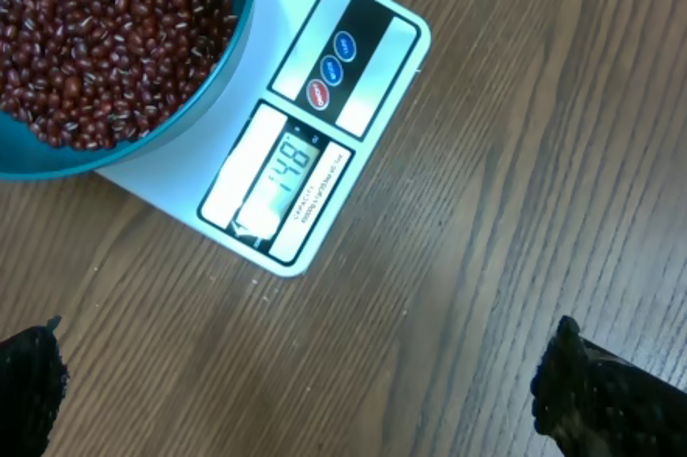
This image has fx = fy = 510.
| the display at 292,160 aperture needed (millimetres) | 19 |
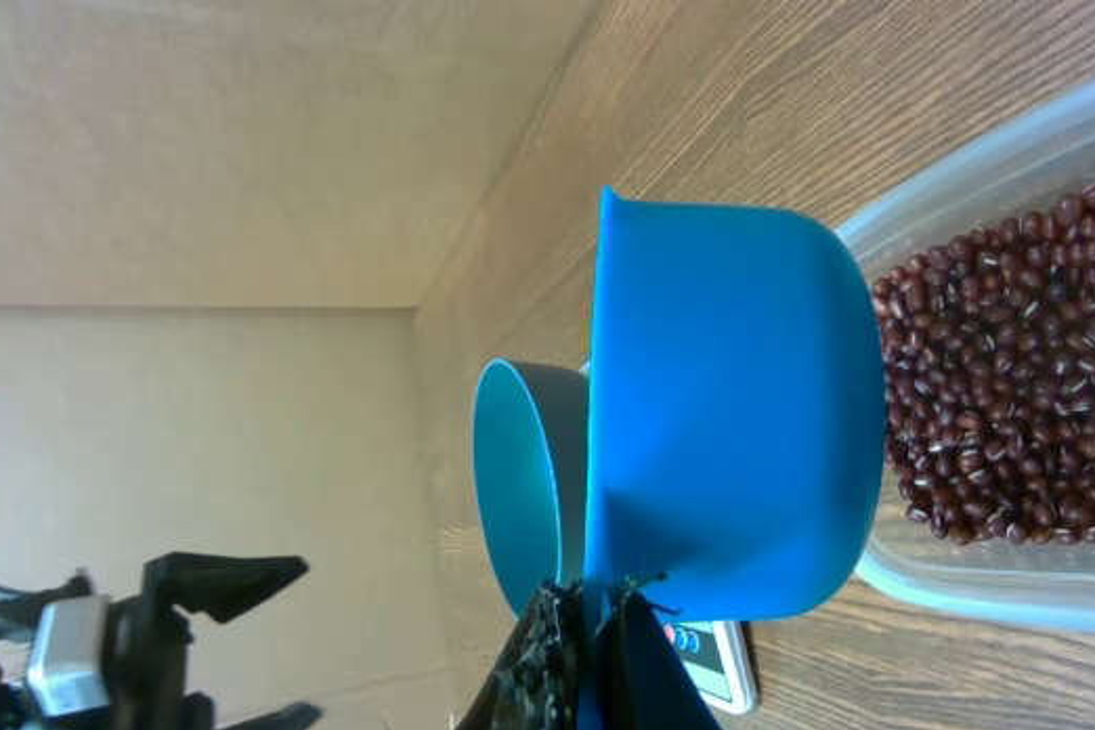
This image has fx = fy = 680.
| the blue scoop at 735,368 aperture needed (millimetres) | 43 |
